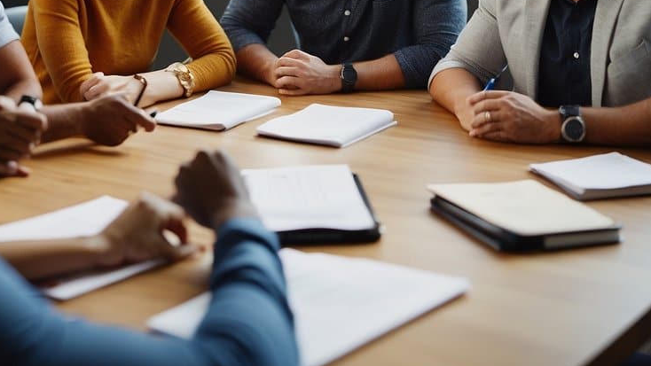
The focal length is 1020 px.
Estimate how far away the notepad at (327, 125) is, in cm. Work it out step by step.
Endpoints: (257, 133), (395, 122)
True span ≈ 29.1 cm
Apparent span = √((395 - 257)² + (133 - 122)²) = 138 px
Depth = focal length · true span / apparent span = 1020 · 29.1 / 138 = 215.1 cm
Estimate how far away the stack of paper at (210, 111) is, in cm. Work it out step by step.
Endpoints: (154, 118), (280, 101)
True span ≈ 28.4 cm
Apparent span = √((280 - 154)² + (118 - 101)²) = 127 px
Depth = focal length · true span / apparent span = 1020 · 28.4 / 127 = 228.1 cm
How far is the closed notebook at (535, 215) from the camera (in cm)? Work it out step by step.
Endpoints: (429, 186), (619, 241)
True span ≈ 29.4 cm
Apparent span = √((619 - 429)² + (241 - 186)²) = 198 px
Depth = focal length · true span / apparent span = 1020 · 29.4 / 198 = 151.5 cm
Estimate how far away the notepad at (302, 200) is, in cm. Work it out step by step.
Endpoints: (242, 171), (379, 237)
True span ≈ 23.3 cm
Apparent span = √((379 - 242)² + (237 - 171)²) = 152 px
Depth = focal length · true span / apparent span = 1020 · 23.3 / 152 = 156.4 cm
